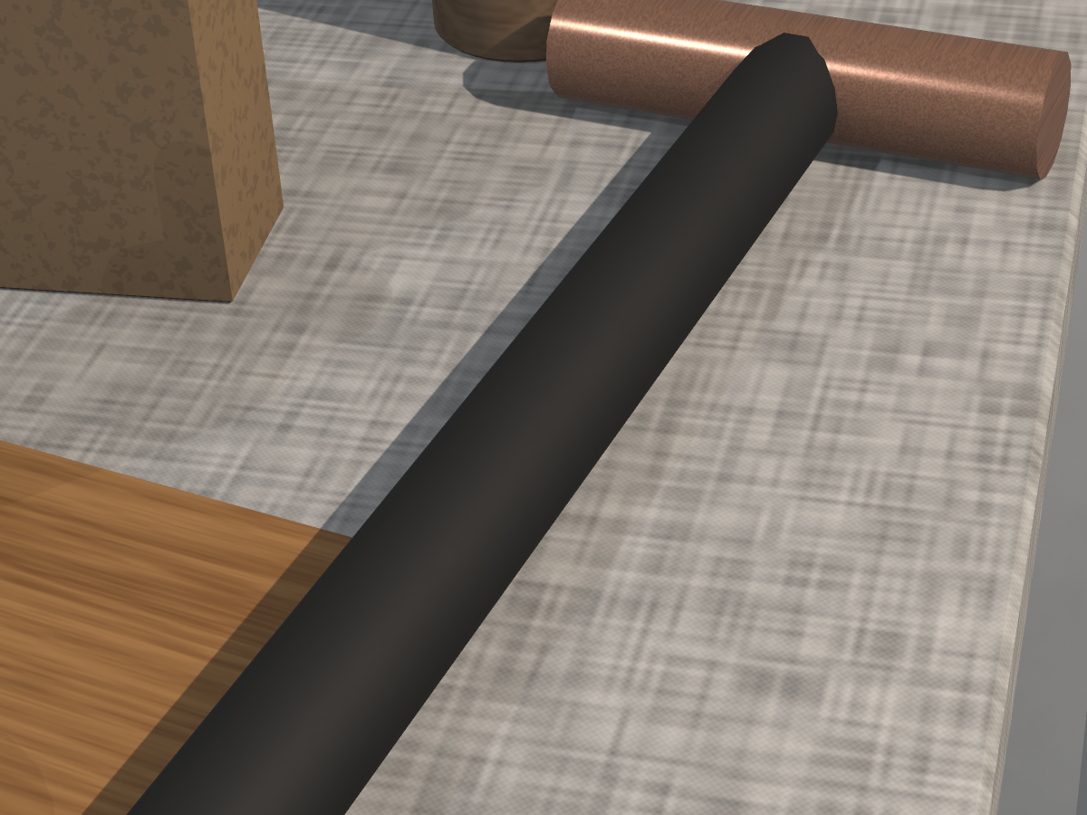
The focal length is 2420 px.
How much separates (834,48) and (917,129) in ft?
0.081

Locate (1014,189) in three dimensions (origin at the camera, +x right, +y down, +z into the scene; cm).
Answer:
(9.8, -4.5, 50.4)

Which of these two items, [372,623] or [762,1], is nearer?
[372,623]

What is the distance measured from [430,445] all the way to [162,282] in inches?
4.14

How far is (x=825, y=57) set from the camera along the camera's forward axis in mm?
507

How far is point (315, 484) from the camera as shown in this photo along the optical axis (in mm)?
433

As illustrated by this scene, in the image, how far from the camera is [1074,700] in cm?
118.9

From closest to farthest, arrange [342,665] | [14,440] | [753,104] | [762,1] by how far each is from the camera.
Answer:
[342,665] → [14,440] → [753,104] → [762,1]

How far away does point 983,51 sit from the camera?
499 mm

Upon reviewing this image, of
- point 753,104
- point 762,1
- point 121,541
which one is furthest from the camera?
point 762,1

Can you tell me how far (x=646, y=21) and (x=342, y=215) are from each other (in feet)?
0.258

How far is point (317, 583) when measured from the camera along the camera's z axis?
0.375 meters

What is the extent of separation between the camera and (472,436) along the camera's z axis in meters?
0.398

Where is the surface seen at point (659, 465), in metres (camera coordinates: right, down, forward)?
(0.021, 0.010, 0.432)

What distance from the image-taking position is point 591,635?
0.395 m

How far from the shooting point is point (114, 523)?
42.6 cm

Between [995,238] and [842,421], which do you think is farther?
[995,238]

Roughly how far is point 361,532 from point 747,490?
0.253 ft

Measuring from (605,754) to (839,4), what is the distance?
0.863 feet

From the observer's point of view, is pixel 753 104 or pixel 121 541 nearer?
pixel 121 541

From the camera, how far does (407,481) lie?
15.45 inches

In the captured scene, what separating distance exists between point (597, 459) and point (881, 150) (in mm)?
130

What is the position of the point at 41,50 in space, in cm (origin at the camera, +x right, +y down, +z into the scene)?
(-9.5, -6.8, 45.7)
